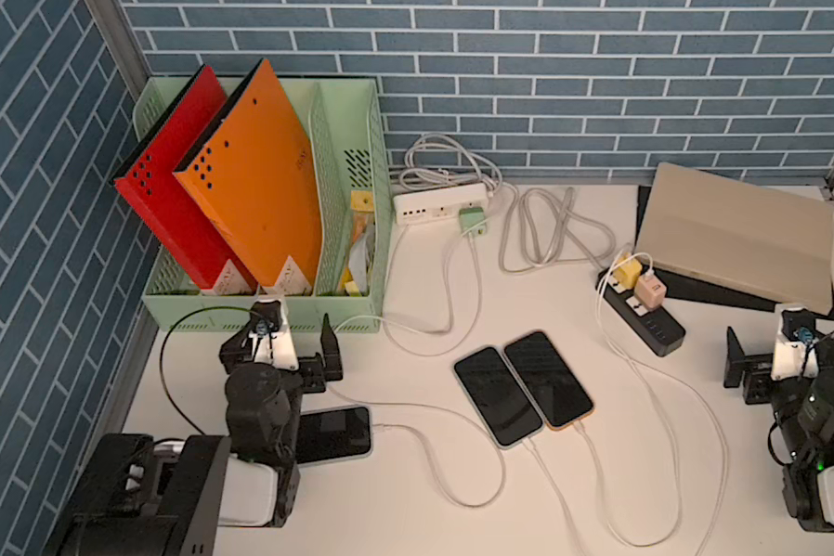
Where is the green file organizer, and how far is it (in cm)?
(156, 99), 100.2 cm
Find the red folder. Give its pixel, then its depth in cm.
(151, 180), 84.0 cm
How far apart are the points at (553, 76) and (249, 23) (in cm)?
47.2
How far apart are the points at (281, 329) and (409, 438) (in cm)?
25.6
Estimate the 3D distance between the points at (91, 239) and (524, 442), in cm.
67.4
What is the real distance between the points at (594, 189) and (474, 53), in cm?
34.0
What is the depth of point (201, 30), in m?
1.034
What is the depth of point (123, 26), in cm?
101.0
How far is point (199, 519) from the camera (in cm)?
47.4
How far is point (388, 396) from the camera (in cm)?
97.2
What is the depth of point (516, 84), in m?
1.108
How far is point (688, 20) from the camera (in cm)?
102.2
